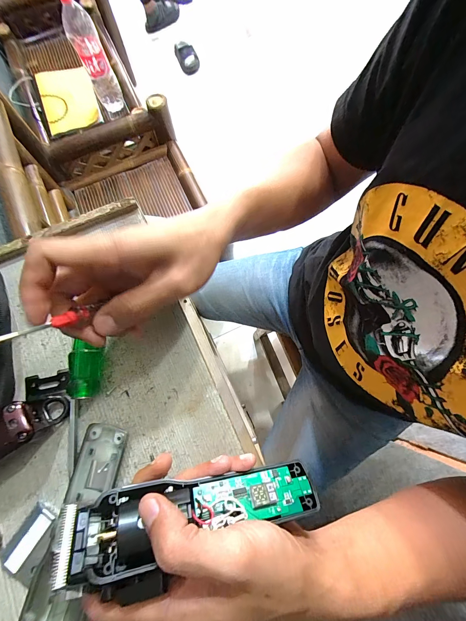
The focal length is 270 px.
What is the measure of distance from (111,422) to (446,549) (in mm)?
296

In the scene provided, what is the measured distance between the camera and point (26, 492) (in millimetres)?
225

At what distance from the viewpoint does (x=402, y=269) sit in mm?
247

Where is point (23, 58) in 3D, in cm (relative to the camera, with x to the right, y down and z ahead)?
(-68.7, -82.5, 89.6)

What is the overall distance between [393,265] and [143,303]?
22.3 cm

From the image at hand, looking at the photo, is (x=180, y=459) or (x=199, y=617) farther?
(x=180, y=459)

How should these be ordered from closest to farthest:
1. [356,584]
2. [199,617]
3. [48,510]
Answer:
[199,617] < [356,584] < [48,510]

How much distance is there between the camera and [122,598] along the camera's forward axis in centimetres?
15.2

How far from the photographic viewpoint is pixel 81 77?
852mm

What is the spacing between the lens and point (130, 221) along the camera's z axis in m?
0.29

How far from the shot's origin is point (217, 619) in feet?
0.47

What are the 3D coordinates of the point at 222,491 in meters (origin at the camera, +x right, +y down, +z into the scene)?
(-0.007, 0.127, 0.192)

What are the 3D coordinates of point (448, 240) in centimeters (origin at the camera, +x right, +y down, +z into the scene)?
(16.0, -5.2, 20.2)

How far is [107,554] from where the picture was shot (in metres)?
0.16

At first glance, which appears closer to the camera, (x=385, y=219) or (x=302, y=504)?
(x=302, y=504)

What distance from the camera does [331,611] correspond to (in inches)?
6.49

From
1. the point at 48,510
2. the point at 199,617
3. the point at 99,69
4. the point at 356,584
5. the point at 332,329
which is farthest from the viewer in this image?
the point at 99,69

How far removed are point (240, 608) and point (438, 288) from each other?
0.26m

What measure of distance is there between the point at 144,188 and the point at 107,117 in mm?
263

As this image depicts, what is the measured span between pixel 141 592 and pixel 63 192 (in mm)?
1042

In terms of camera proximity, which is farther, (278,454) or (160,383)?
(278,454)

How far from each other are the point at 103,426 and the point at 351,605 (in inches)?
8.26

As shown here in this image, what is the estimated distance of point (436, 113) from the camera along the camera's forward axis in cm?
20.7
